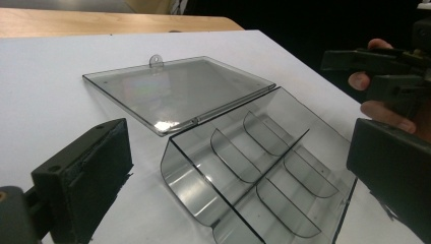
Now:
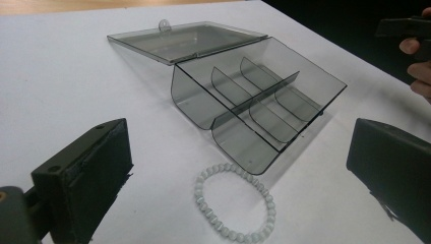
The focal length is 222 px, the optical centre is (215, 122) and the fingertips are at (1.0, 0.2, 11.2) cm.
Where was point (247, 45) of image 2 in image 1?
[254, 99]
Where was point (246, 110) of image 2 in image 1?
[253, 187]
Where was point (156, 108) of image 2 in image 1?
[139, 188]
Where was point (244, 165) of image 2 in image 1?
out of view
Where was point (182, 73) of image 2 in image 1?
[177, 152]
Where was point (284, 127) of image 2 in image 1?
[297, 215]
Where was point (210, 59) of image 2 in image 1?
[213, 122]
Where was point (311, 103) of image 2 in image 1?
[320, 168]
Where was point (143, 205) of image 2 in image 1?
out of view
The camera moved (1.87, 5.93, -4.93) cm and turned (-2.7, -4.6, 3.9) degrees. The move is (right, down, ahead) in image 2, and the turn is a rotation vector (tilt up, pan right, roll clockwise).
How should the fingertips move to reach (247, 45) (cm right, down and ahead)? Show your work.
Same point in image 1: (254, 99)
Lens distortion: small
Without the rotation = (254, 99) rotated by (2.7, 4.6, -3.9) degrees = (271, 85)
Disparity in y = 85 - 45 = 40 px
Pixels from centre = 85 - 122 = -37 px
Depth = (focal length * move down - pixels from centre * move ahead) / disparity = (222 * 5.93 - (-37) * (-4.93)) / 40 = (1316.46 - 182.41) / 40 = 1134.05 / 40 = 28.4 cm
Right of the camera = (x - centre x) * depth / focal length = (247 - 215) * 28.4 / 222 = 4.1 cm
Down from the camera = (y - centre y) * depth / focal length = (45 - 122) * 28.4 / 222 = -9.9 cm
Offset = (right, down, depth) - fingertips = (4.1, -9.9, 28.4) - (1.0, 0.2, 11.2) = (3.1, -10.1, 17.2) cm
Between the fingers? no
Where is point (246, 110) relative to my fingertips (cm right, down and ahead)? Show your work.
Same point in image 1: (253, 187)
Lens distortion: small
Without the rotation = (253, 187) rotated by (2.7, 4.6, -3.9) degrees = (275, 173)
Disparity in y = 173 - 110 = 63 px
Pixels from centre = 173 - 122 = 51 px
Depth = (focal length * move down - pixels from centre * move ahead) / disparity = (222 * 5.93 - 51 * (-4.93)) / 63 = (1316.46 - (-251.43)) / 63 = 1567.89 / 63 = 24.9 cm
Right of the camera = (x - centre x) * depth / focal length = (246 - 215) * 24.9 / 222 = 3.5 cm
Down from the camera = (y - centre y) * depth / focal length = (110 - 122) * 24.9 / 222 = -1.3 cm
Offset = (right, down, depth) - fingertips = (3.5, -1.3, 24.9) - (1.0, 0.2, 11.2) = (2.5, -1.5, 13.7) cm
Between the fingers? no
